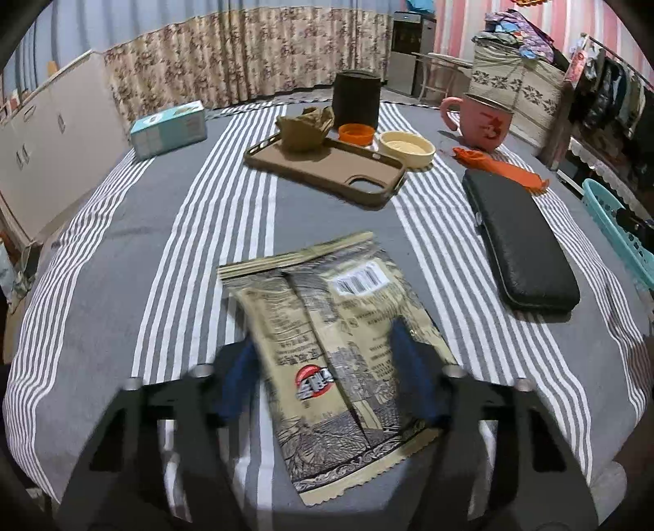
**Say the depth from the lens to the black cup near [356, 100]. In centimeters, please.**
26 cm

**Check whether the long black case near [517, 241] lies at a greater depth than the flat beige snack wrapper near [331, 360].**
yes

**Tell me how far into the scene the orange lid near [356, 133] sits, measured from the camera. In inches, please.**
11 in

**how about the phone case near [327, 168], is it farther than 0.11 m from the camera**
yes

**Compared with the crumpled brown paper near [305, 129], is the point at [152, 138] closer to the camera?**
no

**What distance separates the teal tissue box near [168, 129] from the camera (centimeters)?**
25 cm

